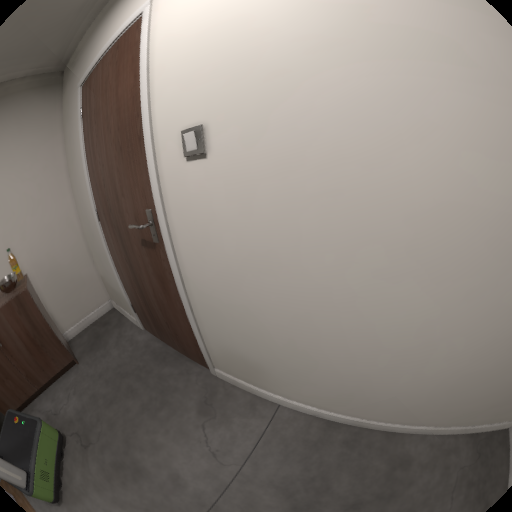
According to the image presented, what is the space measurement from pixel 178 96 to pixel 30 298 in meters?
1.577

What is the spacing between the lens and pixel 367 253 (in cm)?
43.3

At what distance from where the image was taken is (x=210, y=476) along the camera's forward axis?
0.589 meters

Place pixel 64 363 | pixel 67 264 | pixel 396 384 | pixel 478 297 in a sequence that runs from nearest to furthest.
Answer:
pixel 478 297 → pixel 396 384 → pixel 64 363 → pixel 67 264

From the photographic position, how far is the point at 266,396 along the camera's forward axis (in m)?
0.998

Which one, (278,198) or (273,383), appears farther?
(273,383)

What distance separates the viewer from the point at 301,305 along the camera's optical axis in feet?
1.957

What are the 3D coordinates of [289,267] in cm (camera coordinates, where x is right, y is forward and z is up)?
(9.1, 55.8, -3.1)

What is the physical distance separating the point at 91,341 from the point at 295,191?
2.106m

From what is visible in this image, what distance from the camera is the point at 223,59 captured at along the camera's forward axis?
0.360 meters

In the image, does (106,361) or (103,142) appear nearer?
(103,142)

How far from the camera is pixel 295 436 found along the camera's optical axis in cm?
78.9

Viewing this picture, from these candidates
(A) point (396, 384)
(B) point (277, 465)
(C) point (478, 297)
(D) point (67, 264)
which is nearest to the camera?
(C) point (478, 297)

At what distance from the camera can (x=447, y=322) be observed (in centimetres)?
37.5

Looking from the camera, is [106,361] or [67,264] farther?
[67,264]

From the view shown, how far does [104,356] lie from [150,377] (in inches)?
21.25

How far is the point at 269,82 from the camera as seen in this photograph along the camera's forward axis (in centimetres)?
35.4

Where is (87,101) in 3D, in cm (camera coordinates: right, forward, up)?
(-101.6, 69.8, 93.2)

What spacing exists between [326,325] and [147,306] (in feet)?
3.840

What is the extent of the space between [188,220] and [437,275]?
747 mm

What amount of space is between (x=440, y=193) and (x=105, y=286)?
2456 mm

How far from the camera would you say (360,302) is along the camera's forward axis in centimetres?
49.5

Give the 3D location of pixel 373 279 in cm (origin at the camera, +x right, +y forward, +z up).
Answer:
(28.8, 45.1, -5.8)
